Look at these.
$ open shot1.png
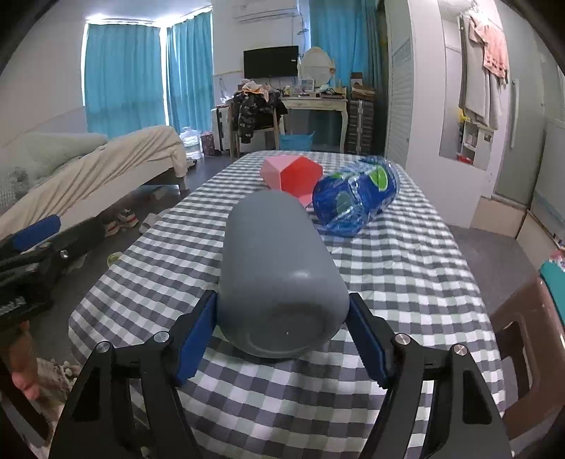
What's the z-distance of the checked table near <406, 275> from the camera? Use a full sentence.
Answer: The checked table near <406, 275> sits 17.2 cm from the camera.
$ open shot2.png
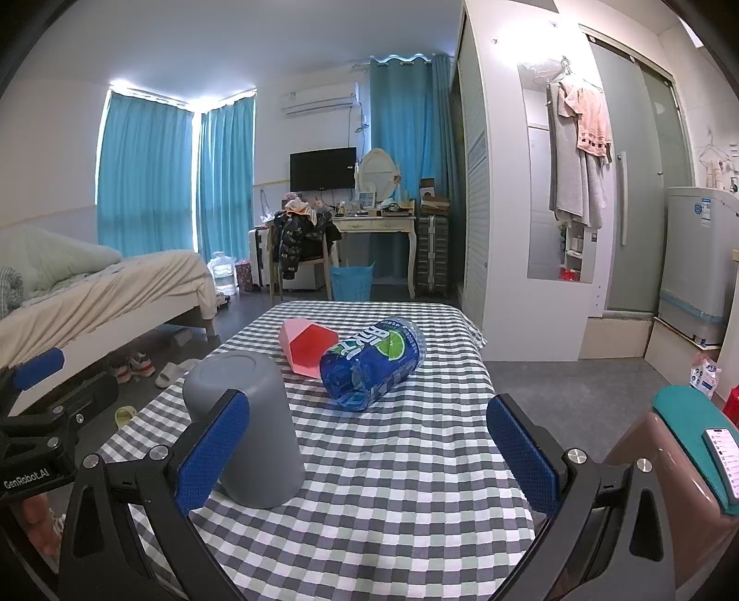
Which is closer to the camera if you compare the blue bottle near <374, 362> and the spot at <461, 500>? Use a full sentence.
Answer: Looking at the blue bottle near <374, 362> and the spot at <461, 500>, the camera sits closer to the spot at <461, 500>.
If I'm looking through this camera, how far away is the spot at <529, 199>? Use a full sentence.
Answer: The camera sees the spot at <529, 199> at a depth of 108.3 cm.
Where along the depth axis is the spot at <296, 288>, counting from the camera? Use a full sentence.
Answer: Measured from the camera, the spot at <296, 288> is 278.5 cm away.
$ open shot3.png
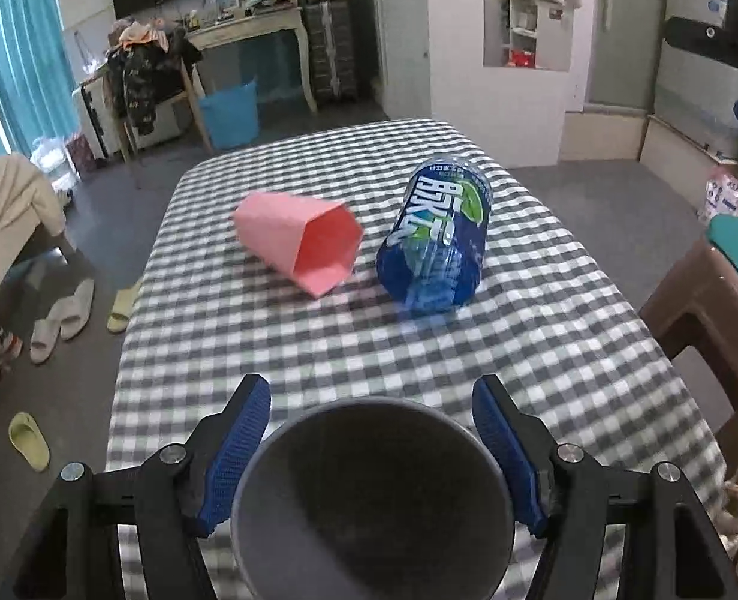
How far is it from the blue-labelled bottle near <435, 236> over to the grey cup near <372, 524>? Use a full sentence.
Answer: From the blue-labelled bottle near <435, 236> to the grey cup near <372, 524> it is 15.9 cm.
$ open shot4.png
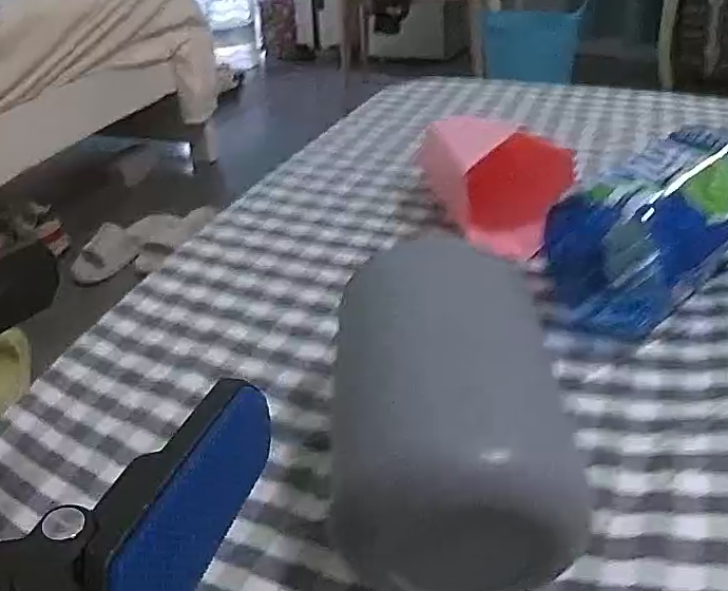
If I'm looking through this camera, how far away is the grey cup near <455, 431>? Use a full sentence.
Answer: The grey cup near <455, 431> has a depth from the camera of 14.6 cm.
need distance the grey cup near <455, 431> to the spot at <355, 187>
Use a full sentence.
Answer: A string stretched from the grey cup near <455, 431> to the spot at <355, 187> would measure 30.0 cm.
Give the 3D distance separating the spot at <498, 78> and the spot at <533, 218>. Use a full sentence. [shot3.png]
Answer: The segment joining the spot at <498, 78> and the spot at <533, 218> has a length of 112.2 cm.
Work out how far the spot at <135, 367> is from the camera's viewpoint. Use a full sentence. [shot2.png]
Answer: Measured from the camera, the spot at <135, 367> is 115.9 cm away.
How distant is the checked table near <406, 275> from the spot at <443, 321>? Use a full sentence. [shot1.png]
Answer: The vector from the spot at <443, 321> to the checked table near <406, 275> has a length of 5.6 cm.
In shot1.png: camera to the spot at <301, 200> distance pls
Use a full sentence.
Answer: The depth at the spot at <301, 200> is 28.6 cm.
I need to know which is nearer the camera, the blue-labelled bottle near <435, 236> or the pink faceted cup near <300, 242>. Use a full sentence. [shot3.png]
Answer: Of the blue-labelled bottle near <435, 236> and the pink faceted cup near <300, 242>, nearest the camera position is the blue-labelled bottle.
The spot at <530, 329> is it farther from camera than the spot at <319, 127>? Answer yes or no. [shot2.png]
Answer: No.
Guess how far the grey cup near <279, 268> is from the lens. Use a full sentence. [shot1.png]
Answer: The depth of the grey cup near <279, 268> is 9.1 cm.
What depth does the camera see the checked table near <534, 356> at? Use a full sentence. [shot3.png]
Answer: Measured from the camera, the checked table near <534, 356> is 21.9 cm away.
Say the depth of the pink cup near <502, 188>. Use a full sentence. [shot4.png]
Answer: The pink cup near <502, 188> lies at roughly 31.3 cm from the camera.
